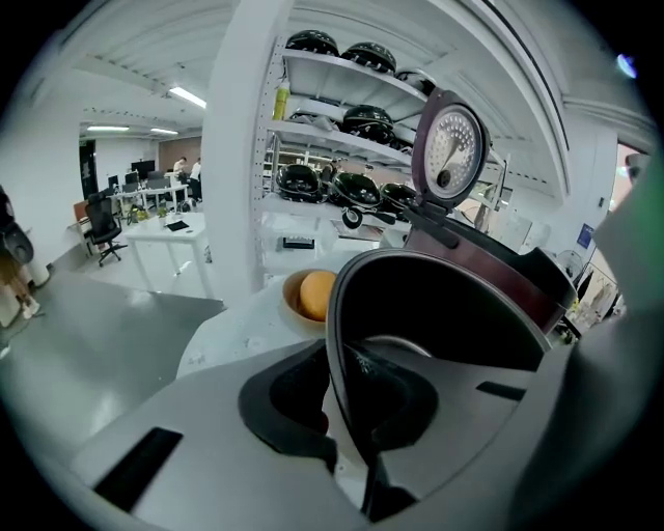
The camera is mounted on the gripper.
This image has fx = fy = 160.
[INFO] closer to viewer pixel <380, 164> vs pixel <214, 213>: Pixel <214, 213>.
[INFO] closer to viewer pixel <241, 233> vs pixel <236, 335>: Pixel <236, 335>.
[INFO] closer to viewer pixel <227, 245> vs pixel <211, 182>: Pixel <211, 182>.
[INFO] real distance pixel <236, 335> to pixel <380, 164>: 162.8 centimetres.
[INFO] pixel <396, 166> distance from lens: 121.8 centimetres.
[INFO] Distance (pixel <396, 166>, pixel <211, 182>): 141.2 centimetres.
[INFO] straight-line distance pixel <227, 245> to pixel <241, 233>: 10.9 centimetres.
